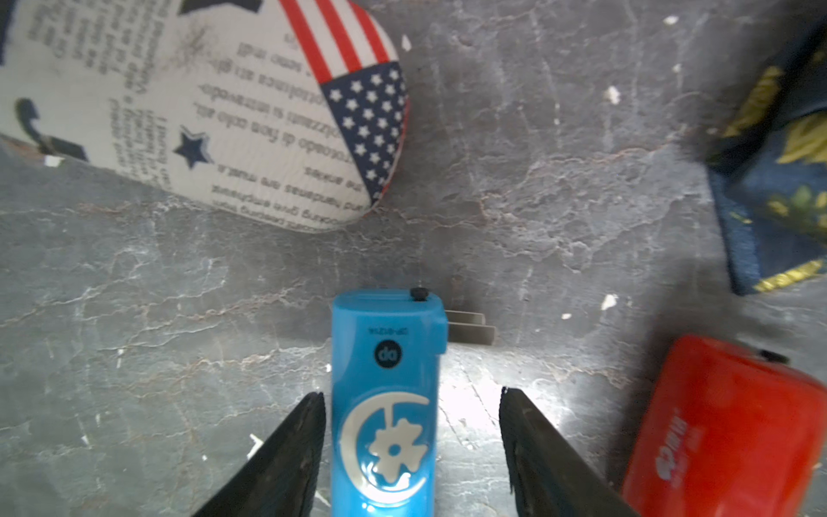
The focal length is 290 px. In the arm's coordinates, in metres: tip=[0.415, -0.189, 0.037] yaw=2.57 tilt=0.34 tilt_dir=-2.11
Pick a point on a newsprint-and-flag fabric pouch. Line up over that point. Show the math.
Newsprint-and-flag fabric pouch: pixel (224, 112)
Spot straight below the gripper: (413, 410)
Error right in the image: about -0.043 m
Error up in the image: about 0.082 m
Image right, in the arm's axes = (cos(yaw), sin(yaw)) = (cos(2.57), sin(2.57)) = (-0.841, 0.541)
Image up, in the arm's axes = (-sin(yaw), cos(yaw)) = (-0.541, -0.841)
Move = error right * image right + error up * image up = -0.043 * (-0.841, 0.541) + 0.082 * (-0.541, -0.841) = (-0.008, -0.092) m
Target = tip + move = (0.415, -0.189) + (-0.008, -0.092) = (0.407, -0.281) m
Length of the move = sqrt((-0.008)^2 + (-0.092)^2) = 0.092 m
Already lined up (within 0.02 m)? 0.092 >= 0.02, so no
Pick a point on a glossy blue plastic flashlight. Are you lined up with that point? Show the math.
Glossy blue plastic flashlight: pixel (387, 358)
Spot straight below the gripper: (413, 410)
Error right in the image: about -0.008 m
Error up in the image: about 0.023 m
Image right, in the arm's axes = (cos(yaw), sin(yaw)) = (cos(2.57), sin(2.57)) = (-0.841, 0.541)
Image up, in the arm's axes = (-sin(yaw), cos(yaw)) = (-0.541, -0.841)
Move = error right * image right + error up * image up = -0.008 * (-0.841, 0.541) + 0.023 * (-0.541, -0.841) = (-0.006, -0.024) m
Target = tip + move = (0.415, -0.189) + (-0.006, -0.024) = (0.409, -0.213) m
Length of the move = sqrt((-0.006)^2 + (-0.024)^2) = 0.025 m
Lined up (within 0.02 m)? 0.025 >= 0.02, so no
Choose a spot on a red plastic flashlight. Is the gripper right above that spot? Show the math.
Red plastic flashlight: pixel (725, 425)
Spot straight below the gripper: (413, 410)
Error right in the image: about 0.088 m
Error up in the image: about 0.004 m
Image right, in the arm's axes = (cos(yaw), sin(yaw)) = (cos(2.57), sin(2.57)) = (-0.841, 0.541)
Image up, in the arm's axes = (-sin(yaw), cos(yaw)) = (-0.541, -0.841)
Move = error right * image right + error up * image up = 0.088 * (-0.841, 0.541) + 0.004 * (-0.541, -0.841) = (-0.076, 0.044) m
Target = tip + move = (0.415, -0.189) + (-0.076, 0.044) = (0.339, -0.145) m
Length of the move = sqrt((-0.076)^2 + 0.044^2) = 0.088 m
Lined up (within 0.02 m)? 0.088 >= 0.02, so no
